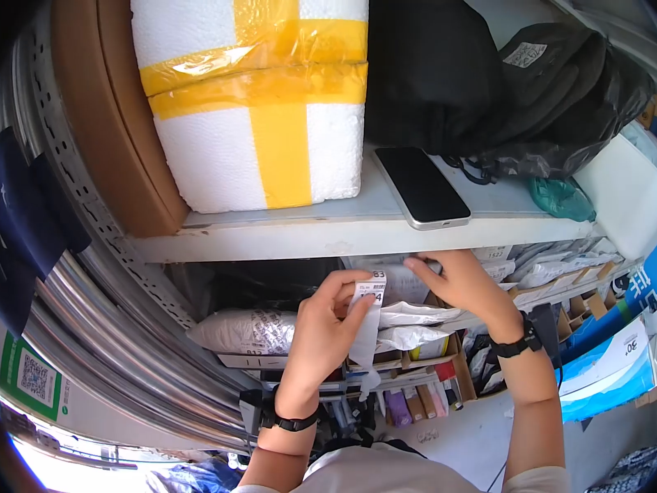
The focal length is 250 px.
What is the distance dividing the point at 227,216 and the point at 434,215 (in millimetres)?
207

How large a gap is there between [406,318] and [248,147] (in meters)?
0.27

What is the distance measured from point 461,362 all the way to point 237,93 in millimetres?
778

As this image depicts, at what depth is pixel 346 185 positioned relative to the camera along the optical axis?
23.4 cm

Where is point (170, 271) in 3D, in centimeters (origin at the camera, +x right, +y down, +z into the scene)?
(-28.4, 4.5, 38.8)

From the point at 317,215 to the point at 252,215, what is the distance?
67 mm

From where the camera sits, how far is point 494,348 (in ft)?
0.89

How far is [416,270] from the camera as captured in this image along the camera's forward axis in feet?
1.04

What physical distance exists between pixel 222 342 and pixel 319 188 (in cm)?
25.9

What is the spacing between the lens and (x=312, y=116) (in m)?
0.18

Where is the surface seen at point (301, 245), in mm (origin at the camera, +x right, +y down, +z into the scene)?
(-27, -1, 255)

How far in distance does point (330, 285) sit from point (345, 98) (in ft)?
0.60

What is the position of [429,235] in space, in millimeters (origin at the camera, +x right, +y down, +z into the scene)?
(109, -12, 258)

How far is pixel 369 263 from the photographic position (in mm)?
388

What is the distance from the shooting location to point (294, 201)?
0.801ft

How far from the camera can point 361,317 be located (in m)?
0.28

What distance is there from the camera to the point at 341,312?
31.2 centimetres

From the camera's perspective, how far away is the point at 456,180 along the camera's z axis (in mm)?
284
